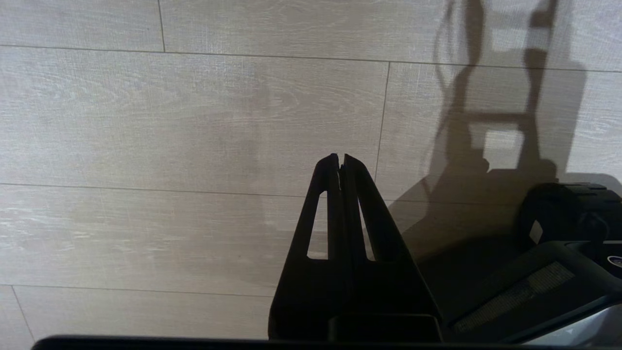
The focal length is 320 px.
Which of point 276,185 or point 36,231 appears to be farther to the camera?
point 36,231

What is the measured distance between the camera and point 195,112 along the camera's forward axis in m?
0.432

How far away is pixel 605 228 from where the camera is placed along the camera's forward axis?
30.4cm

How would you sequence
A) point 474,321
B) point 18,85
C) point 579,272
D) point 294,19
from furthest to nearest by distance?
point 18,85 → point 294,19 → point 474,321 → point 579,272

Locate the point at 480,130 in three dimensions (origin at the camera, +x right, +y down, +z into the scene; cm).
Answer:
(23.0, -6.5, 43.2)

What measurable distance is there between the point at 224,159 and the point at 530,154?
436mm

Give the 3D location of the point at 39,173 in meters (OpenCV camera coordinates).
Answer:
(-0.413, -0.006, 0.473)

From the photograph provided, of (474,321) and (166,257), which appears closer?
(474,321)

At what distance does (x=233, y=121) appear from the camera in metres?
0.435

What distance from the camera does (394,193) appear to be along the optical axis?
0.472 m

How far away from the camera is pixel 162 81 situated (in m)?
0.417

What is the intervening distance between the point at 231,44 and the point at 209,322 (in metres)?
0.478

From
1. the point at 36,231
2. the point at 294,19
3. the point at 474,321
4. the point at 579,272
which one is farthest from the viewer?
the point at 36,231

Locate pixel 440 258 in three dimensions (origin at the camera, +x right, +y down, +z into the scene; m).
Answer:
(0.205, 0.130, 0.502)

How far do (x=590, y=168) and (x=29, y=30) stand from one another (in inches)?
30.64

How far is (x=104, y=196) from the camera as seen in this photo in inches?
19.12

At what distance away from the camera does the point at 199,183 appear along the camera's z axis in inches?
18.61

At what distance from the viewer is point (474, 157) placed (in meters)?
0.448

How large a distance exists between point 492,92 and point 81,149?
57.9 cm

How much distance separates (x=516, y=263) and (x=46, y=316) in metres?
0.771

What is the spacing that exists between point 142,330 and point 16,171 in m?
0.346

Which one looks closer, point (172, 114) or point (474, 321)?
point (474, 321)

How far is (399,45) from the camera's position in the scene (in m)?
0.393
